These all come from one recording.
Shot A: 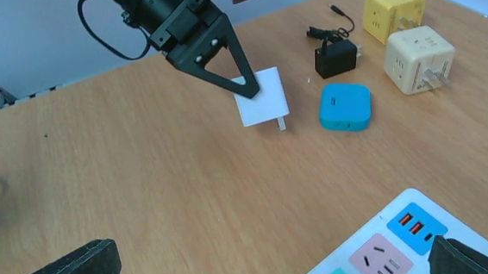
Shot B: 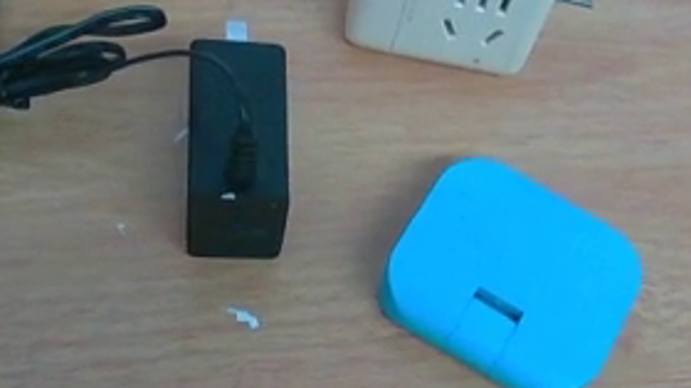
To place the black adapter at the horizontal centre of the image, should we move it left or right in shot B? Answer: right
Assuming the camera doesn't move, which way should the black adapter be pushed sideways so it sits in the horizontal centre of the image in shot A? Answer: left
